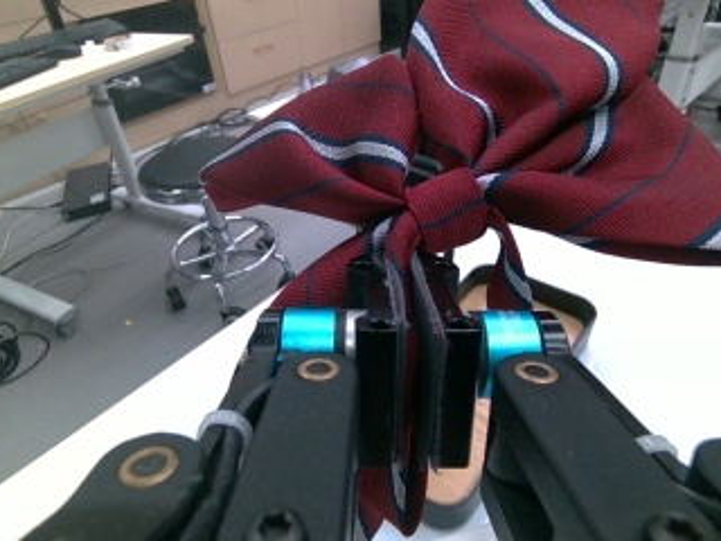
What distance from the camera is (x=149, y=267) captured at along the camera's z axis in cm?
160.3

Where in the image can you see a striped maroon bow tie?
(505, 125)

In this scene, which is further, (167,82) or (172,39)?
(167,82)

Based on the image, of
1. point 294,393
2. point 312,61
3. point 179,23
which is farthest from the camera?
point 312,61

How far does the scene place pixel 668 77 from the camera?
1.708 metres

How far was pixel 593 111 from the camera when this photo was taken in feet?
0.369

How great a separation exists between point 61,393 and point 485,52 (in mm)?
1382

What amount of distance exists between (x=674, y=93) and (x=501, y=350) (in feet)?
6.732

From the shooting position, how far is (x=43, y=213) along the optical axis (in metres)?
1.972

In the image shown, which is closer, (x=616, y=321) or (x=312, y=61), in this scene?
(x=616, y=321)

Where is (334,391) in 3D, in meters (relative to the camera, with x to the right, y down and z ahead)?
(-0.004, 0.017, 0.068)

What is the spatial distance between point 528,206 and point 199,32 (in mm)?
2784

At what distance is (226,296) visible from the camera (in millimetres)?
1441

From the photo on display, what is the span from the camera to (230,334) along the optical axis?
1.404 ft

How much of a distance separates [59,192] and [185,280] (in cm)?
103.5

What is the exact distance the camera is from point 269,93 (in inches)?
115.28

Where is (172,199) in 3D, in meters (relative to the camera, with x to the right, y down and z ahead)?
(-0.447, -0.168, 1.151)

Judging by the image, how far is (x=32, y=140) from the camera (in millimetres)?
1510
